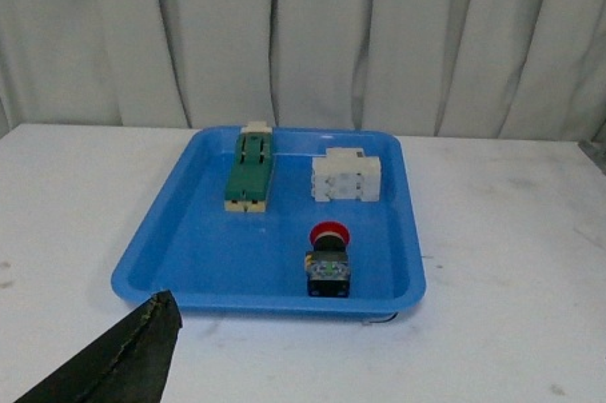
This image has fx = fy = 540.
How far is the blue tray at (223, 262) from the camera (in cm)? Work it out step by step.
Real span ≈ 25.9 cm
Edge pixels: (147, 214), (414, 227)
Span in the image = √((414 - 147)² + (227 - 214)²) = 267 px
Depth = focal length × real span / span in the image = 540 × 25.9 / 267 = 52.4 cm
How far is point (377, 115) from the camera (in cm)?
72.4
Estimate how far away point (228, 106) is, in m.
0.71
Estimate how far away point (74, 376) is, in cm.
7.4
